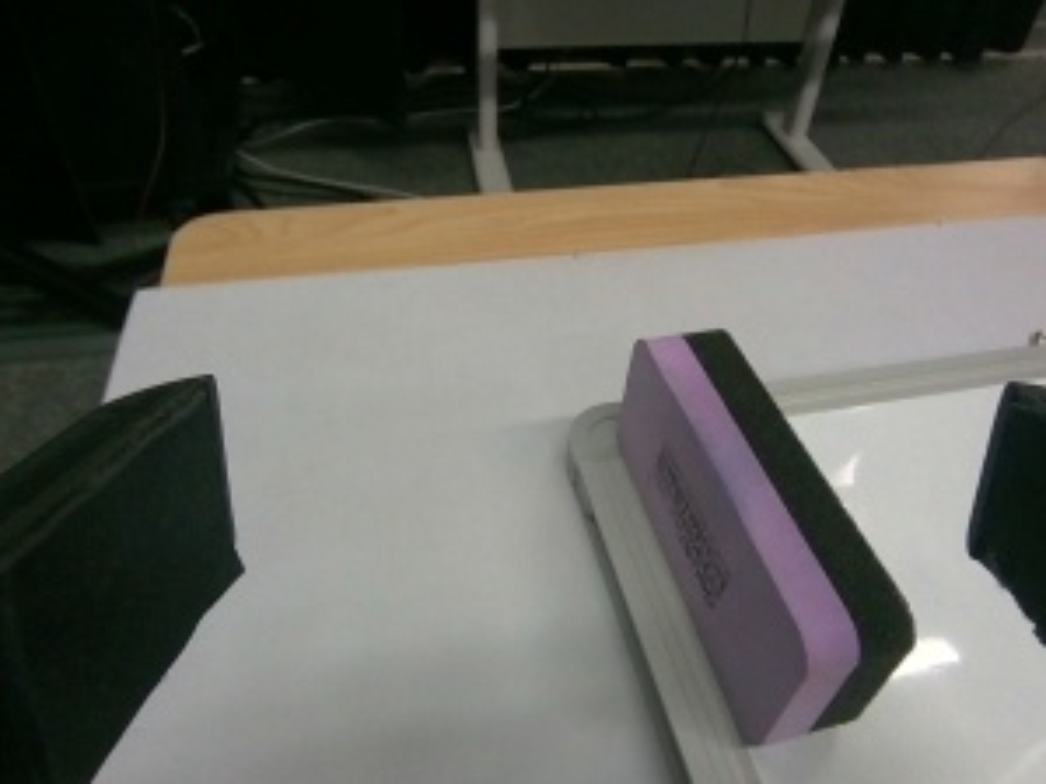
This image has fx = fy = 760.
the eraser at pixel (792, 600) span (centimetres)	10.7
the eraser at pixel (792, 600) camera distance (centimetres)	16.4
